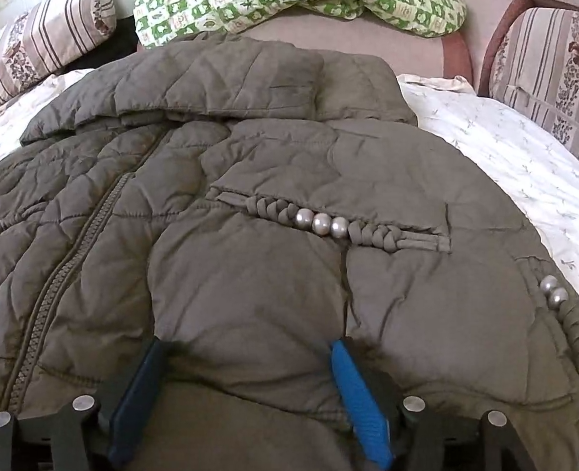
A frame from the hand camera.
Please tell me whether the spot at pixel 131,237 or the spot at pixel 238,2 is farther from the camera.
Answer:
I think the spot at pixel 238,2.
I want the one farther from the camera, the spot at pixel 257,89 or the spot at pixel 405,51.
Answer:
The spot at pixel 405,51, by depth.
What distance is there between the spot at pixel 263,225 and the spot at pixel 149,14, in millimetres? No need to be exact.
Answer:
648 mm
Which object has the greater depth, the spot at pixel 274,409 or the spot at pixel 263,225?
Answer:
It would be the spot at pixel 263,225.
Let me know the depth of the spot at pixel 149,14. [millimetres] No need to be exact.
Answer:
It's 488 mm away.
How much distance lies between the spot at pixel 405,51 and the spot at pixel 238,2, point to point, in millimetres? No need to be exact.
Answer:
Estimated: 364 mm.
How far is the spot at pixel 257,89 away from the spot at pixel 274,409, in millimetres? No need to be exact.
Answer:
Close to 276 mm.
